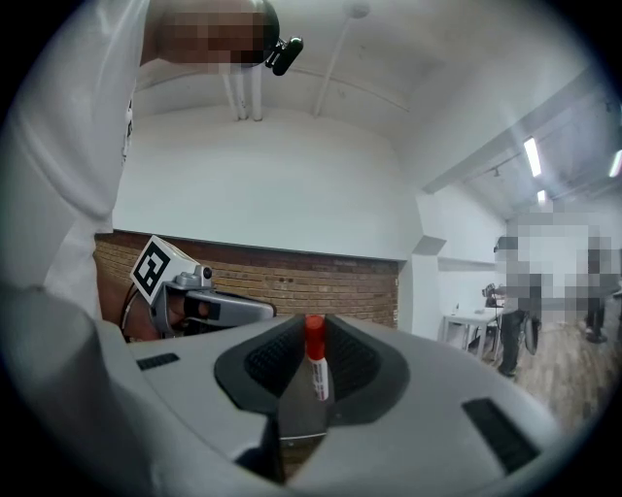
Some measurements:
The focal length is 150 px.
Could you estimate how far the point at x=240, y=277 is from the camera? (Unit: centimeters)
106.6

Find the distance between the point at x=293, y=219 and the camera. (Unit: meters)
1.112

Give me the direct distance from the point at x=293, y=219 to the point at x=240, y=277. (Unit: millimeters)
613

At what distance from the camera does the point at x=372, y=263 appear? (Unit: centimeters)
133.9

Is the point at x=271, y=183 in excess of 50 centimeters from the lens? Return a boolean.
True

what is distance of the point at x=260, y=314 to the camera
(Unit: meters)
0.159

